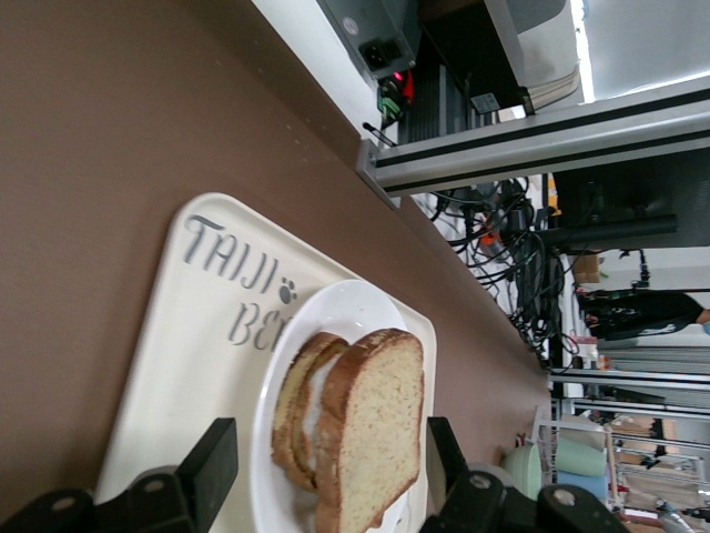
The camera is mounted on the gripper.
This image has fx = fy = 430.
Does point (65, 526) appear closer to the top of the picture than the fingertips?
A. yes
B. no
B
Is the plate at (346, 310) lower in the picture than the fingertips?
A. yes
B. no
B
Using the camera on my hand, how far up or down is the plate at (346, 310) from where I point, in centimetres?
1.4 cm up
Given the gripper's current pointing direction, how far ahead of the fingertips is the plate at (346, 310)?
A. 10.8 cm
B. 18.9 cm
B
